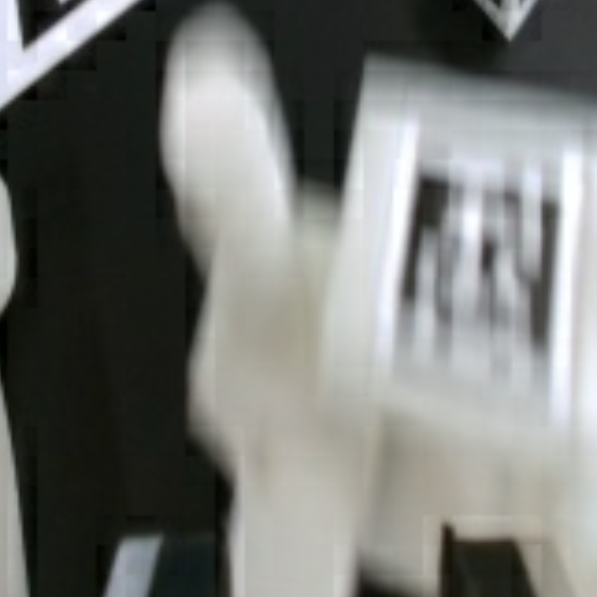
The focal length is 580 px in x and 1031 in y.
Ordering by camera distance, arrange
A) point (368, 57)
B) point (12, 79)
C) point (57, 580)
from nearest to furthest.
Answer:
point (57, 580) → point (368, 57) → point (12, 79)

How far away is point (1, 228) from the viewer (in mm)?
204

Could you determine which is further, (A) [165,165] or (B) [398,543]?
(A) [165,165]

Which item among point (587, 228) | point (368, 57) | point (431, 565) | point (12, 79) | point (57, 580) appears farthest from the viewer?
point (12, 79)

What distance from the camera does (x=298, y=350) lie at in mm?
165

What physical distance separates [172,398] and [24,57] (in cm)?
11.5

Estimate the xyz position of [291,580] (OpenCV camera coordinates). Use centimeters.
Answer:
(-0.2, 4.4, 16.5)

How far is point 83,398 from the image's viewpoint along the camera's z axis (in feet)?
0.656

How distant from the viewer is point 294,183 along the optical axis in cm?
20.7

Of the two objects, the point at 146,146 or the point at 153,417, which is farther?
the point at 146,146

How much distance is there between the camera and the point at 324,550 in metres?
0.164

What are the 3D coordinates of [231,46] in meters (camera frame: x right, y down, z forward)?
(-0.026, -0.055, 0.226)

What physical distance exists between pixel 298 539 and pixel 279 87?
98 millimetres

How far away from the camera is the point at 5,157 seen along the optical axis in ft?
0.763

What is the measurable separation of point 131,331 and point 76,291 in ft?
0.081

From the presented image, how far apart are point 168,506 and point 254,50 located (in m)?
0.101

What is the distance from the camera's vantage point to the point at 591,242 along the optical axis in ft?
0.456

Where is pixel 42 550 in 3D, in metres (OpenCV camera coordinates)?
(-0.081, 0.045, 0.189)

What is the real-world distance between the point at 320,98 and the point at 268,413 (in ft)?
0.251

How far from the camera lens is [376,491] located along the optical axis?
0.164 metres

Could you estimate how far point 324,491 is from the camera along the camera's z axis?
0.548ft

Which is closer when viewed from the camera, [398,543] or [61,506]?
[398,543]

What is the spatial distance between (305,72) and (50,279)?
0.102 meters
